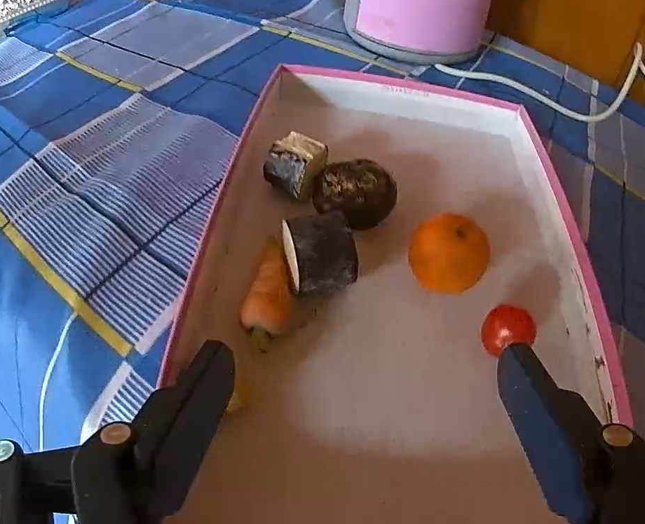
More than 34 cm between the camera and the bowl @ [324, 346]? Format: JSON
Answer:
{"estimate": null}
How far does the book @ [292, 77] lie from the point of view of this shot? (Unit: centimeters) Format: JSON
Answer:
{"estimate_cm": null}
